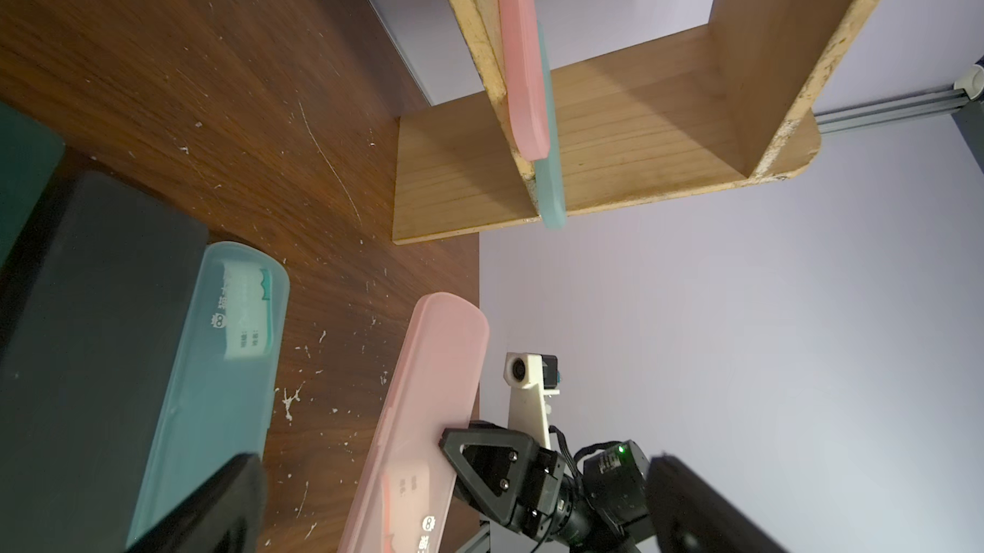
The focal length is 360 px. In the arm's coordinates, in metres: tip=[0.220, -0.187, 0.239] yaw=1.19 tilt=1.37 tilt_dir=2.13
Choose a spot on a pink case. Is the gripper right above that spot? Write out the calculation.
Pink case: pixel (399, 508)
Spot straight below the gripper: (22, 458)
Gap right in the picture ≈ 0.173 m
Gap up in the picture ≈ -0.035 m
Picture right, in the arm's axes = (cos(yaw), sin(yaw)) = (cos(1.19), sin(1.19)) = (0.372, 0.928)
Picture up, in the arm's axes = (-sin(yaw), cos(yaw)) = (-0.928, 0.372)
Move = gap right × picture right + gap up × picture up = 0.173 × (0.372, 0.928) + (-0.035) × (-0.928, 0.372) = (0.097, 0.148) m
Goal = tip + move = (0.220, -0.187) + (0.097, 0.148) = (0.317, -0.039) m
Distance to move = √(0.097² + 0.148²) = 0.177 m
Lined up (within 0.02 m)? 0.177 ≥ 0.02, so no
